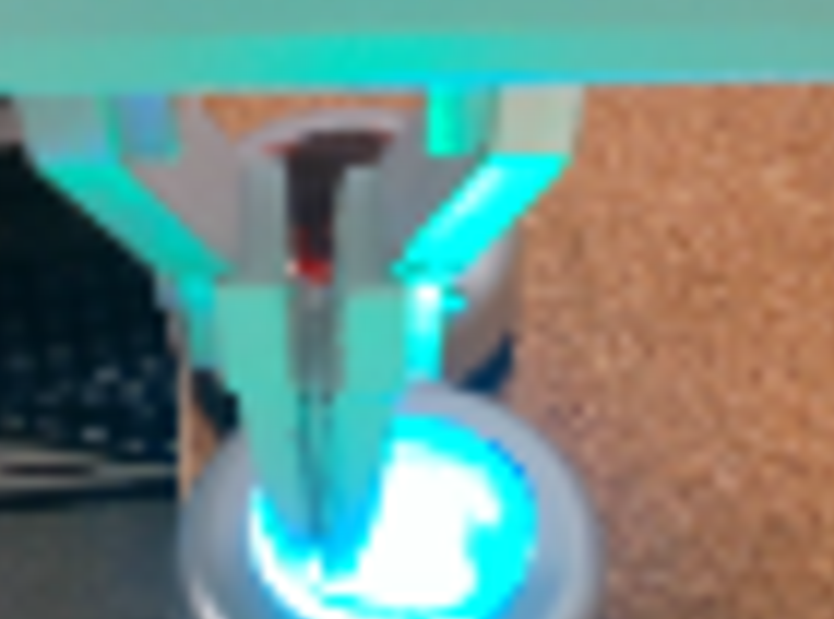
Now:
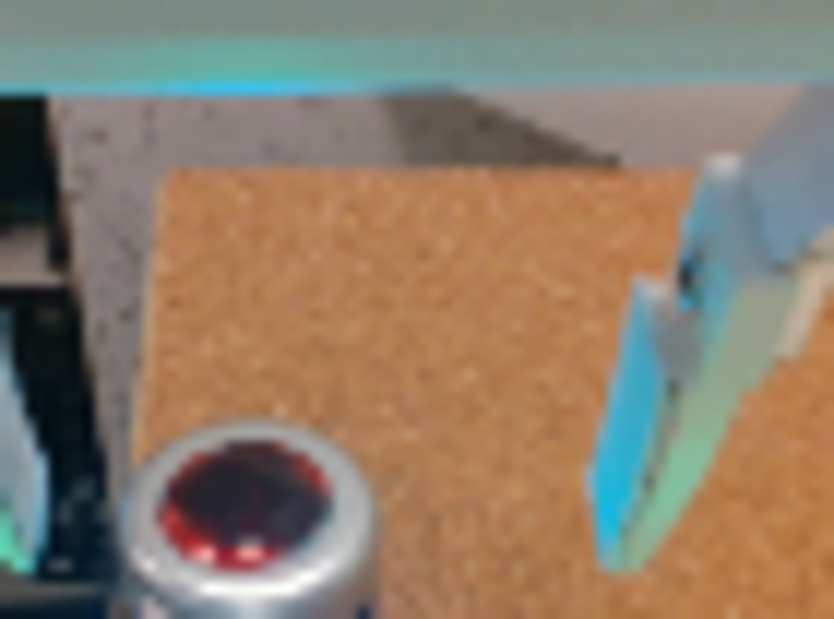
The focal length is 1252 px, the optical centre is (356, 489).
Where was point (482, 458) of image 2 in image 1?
[641, 166]
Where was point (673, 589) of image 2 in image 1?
out of view
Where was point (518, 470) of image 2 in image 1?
[690, 177]
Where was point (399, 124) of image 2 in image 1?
out of view
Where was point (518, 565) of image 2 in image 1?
[703, 290]
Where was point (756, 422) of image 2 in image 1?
out of view
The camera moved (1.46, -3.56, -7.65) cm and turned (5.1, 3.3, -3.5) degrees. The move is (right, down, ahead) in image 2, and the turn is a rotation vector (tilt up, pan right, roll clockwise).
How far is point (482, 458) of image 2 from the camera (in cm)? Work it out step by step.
Same point in image 1: (641, 166)
Lens distortion: small
With the camera's turn undone = (641, 166) rotated by (-5.1, -3.3, 3.5) degrees = (577, 301)
Disparity in y = 301 - 458 = -157 px
Pixels from centre = 301 - 489 = -188 px
Depth = (focal length * move down - pixels from centre * move ahead) / disparity = (1252 * (-3.56) - (-188) * (-7.65)) / (-157) = (-4457.12 - 1438.2) / (-157) = -5895.32 / (-157) = 37.5 cm
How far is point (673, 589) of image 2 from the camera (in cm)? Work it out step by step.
Same point in image 1: out of view, so can't triangulate
Estimated depth ~ 34.6 cm
